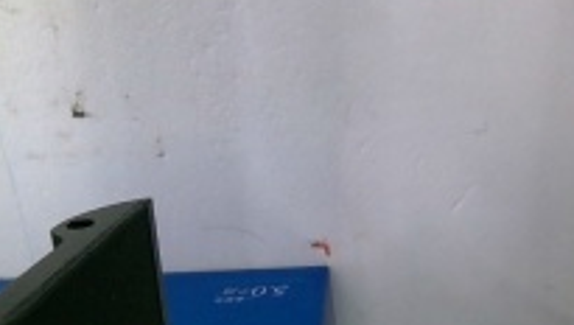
The picture puts the surface at (166, 133) at a depth of 12.4 inches.
The surface at (502, 152) and the surface at (264, 219) sit about 5.0 inches from each other.
The range from the camera to the surface at (264, 183) is 12.4 inches.
The estimated depth of the surface at (264, 219) from the camera is 12.6 inches.
The distance from the surface at (21, 7) to the surface at (166, 133) is 3.3 inches.
The z-distance from the camera to the surface at (21, 7) is 12.2 inches.
From the surface at (519, 124) to the surface at (393, 127) it is 2.5 inches.
The depth of the surface at (519, 124) is 11.6 inches.
